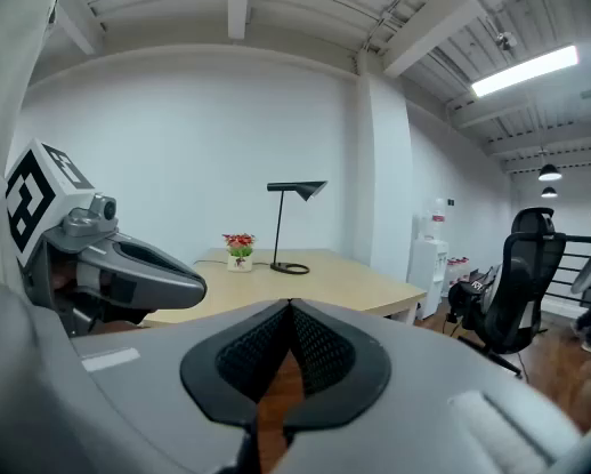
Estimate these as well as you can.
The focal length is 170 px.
Prompt: What is the depth value of the lamp at [298, 187], in centimetres?
Response: 81.9 cm

Prompt: Say the depth of pixel [156, 242]. (in centimetres)
Response: 113.7 cm

Prompt: Compare the depth of pixel [444, 145] and pixel [297, 111]; which is closer to the camera?
Response: pixel [297, 111]

Prompt: What distance separates pixel [275, 105] from the camera, in centimetres?
Response: 125.4 cm

